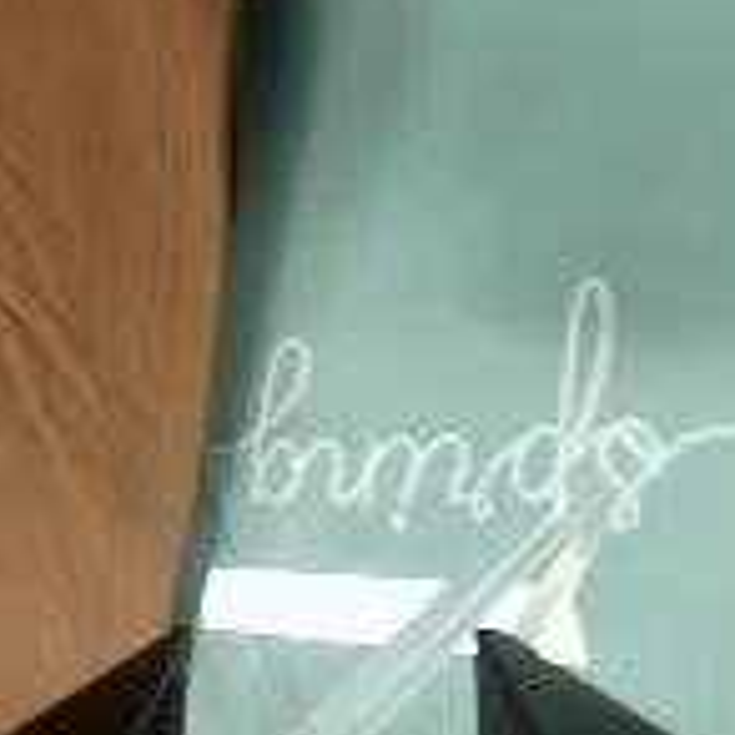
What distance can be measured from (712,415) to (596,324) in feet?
0.080

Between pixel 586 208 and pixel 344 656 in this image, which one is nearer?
pixel 586 208

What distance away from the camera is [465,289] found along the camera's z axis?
0.693ft

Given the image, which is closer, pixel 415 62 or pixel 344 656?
pixel 415 62

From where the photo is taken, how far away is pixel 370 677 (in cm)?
26.9

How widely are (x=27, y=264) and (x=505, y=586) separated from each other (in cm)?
13.7

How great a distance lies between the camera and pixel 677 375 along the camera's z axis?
19.4 cm

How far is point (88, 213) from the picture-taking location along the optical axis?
0.849 ft

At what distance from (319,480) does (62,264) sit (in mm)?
80

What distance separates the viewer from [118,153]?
24.6cm

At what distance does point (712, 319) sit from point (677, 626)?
0.061 m

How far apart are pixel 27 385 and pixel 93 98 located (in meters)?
0.086

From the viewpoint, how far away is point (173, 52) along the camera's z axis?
0.227 meters

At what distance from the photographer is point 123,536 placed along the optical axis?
0.300 m

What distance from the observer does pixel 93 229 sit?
260 mm

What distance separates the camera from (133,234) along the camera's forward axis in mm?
253

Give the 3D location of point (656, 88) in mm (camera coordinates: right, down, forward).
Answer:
(43, -42, 178)

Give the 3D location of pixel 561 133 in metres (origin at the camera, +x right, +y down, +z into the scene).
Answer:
(0.031, -0.037, 0.189)

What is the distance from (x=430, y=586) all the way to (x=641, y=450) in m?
0.063

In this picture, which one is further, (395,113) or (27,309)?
(27,309)

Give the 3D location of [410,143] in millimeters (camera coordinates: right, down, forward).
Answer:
(7, -39, 206)
